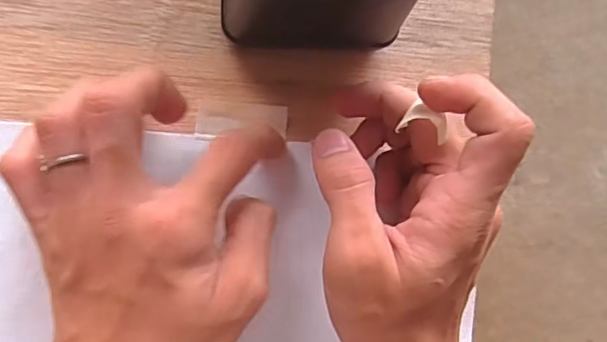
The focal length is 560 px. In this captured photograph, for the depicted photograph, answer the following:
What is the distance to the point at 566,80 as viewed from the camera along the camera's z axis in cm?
28.7

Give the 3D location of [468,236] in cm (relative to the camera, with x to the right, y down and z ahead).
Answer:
(6.0, 2.4, 20.2)

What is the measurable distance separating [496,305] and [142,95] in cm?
20.1

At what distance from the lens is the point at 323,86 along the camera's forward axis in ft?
0.87

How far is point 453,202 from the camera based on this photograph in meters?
0.20

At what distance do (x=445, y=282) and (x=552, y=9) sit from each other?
163 mm

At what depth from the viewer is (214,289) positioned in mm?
205

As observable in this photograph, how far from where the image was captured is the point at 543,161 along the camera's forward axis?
286 millimetres

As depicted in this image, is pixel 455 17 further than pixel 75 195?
Yes

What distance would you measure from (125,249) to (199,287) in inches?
1.16

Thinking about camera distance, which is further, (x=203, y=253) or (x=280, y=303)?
(x=280, y=303)

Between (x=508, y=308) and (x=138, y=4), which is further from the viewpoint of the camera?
(x=508, y=308)

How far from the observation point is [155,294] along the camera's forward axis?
0.646ft

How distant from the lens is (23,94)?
24.3 cm

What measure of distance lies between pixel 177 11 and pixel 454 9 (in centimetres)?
13.3

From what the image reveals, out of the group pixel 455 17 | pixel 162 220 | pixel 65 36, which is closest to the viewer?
pixel 162 220

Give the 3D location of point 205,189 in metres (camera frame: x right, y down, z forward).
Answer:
(-0.036, 0.007, 0.204)

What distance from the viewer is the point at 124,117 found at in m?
0.19

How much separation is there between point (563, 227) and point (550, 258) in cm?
1.8

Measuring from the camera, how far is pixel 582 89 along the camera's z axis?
0.29 metres

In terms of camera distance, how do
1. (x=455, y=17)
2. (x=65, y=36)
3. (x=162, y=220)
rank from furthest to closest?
(x=455, y=17), (x=65, y=36), (x=162, y=220)

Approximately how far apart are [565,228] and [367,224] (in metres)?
0.14

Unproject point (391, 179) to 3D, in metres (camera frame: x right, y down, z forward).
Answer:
(0.041, 0.004, 0.260)
